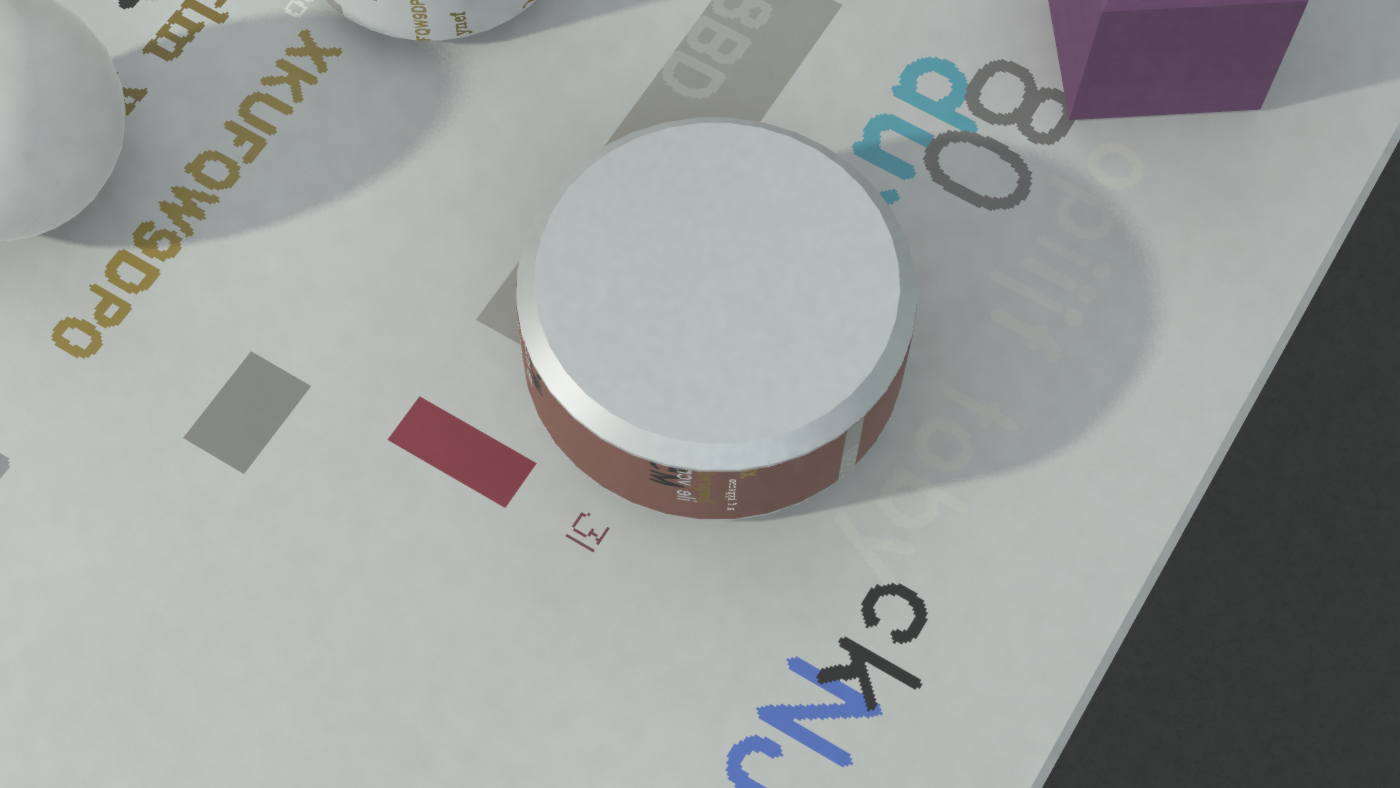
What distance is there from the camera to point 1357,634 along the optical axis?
1.209 meters

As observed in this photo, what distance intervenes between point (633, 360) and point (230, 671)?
0.107m

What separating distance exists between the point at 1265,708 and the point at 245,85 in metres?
0.816

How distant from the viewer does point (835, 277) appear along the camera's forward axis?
1.534 feet

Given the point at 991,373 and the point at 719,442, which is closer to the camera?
the point at 719,442

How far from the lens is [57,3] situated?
48.6 centimetres

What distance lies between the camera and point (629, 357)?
0.459m

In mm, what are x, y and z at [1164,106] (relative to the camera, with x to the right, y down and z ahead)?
(109, -68, 523)

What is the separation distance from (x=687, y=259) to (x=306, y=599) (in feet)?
0.355

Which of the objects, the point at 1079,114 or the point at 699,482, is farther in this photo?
the point at 1079,114

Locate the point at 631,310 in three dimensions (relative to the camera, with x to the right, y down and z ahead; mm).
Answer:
(-14, -17, 463)

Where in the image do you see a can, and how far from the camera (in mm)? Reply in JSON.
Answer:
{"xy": [715, 317], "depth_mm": 463}

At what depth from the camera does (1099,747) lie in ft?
3.867

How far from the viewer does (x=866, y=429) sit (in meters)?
0.468

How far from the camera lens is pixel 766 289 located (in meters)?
0.466

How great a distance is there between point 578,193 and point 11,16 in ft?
0.411

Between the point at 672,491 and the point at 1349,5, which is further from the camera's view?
the point at 1349,5

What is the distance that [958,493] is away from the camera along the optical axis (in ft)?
1.590
